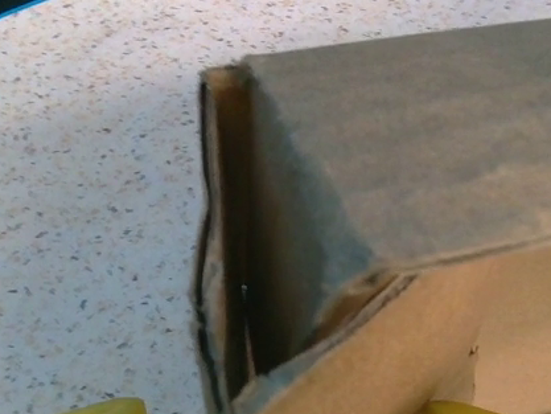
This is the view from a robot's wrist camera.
Input: Along the viewing direction, how far away is the surface at (279, 9) (inches)? Just the number.
Output: 12.0
Input: Is the surface at (155, 378) or is the surface at (525, 196) the farther one from the camera?
Output: surface at (155, 378)
Input: Tell me the distance between the surface at (525, 196) and the surface at (83, 360). (Unit: inches) Just the number.
Output: 7.4
Input: Less than 4 in between the lens and the surface at (83, 360)?
Output: no
Input: between the surface at (148, 384) and the surface at (134, 176) which is further from camera
Output: surface at (134, 176)
Input: So how far is the surface at (148, 384) from the surface at (134, 176) (inches)? Just the number.
Output: 3.9
Input: Can you estimate how far the surface at (64, 385) is from the surface at (155, 378) (inches)? Just the number.
Output: 1.4
